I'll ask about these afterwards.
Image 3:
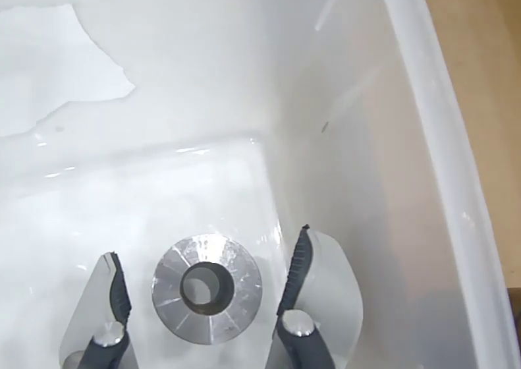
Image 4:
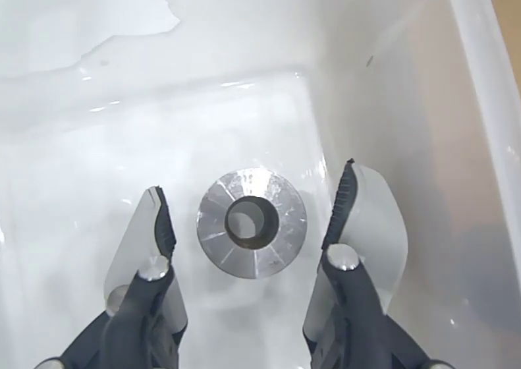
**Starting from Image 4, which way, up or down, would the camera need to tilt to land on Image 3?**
Up

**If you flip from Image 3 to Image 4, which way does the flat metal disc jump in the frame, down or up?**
Up

